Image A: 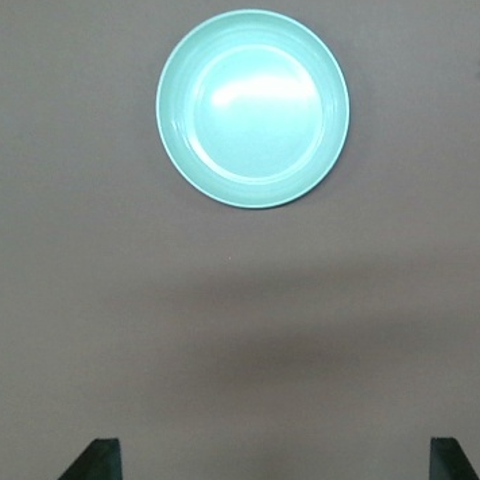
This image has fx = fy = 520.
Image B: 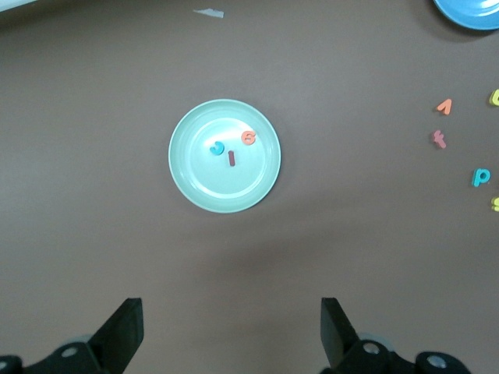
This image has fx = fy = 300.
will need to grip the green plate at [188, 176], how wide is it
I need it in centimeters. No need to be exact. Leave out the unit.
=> 20
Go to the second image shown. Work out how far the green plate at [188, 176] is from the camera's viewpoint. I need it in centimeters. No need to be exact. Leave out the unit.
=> 55
